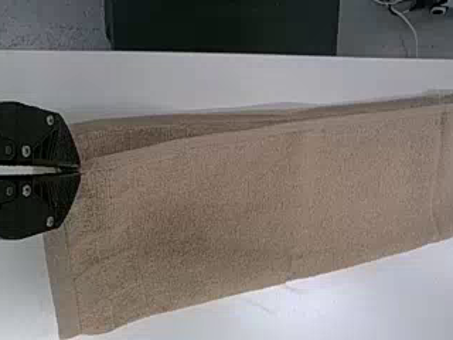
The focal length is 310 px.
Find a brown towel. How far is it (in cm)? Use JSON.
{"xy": [234, 203], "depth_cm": 27.9}
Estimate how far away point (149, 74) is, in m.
0.24
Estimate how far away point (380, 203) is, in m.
0.33
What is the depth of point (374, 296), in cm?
36.3
